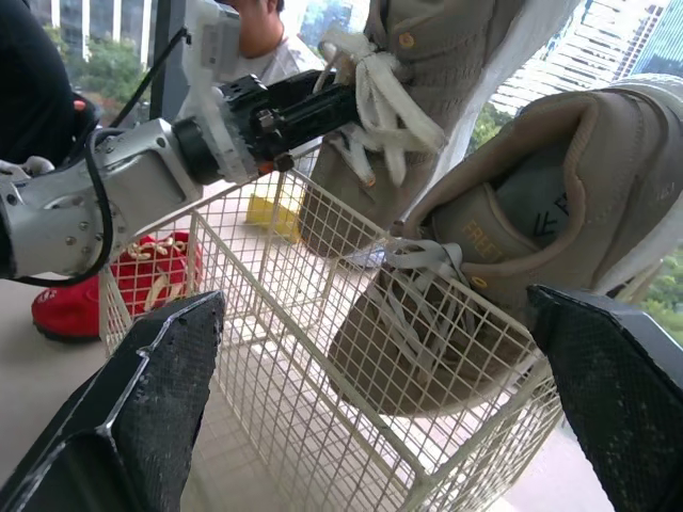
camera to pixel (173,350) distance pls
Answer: around 7.5 centimetres
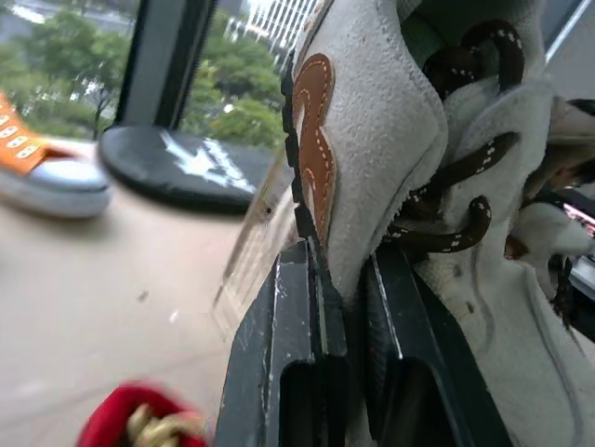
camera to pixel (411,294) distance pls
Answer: around 6.5 centimetres
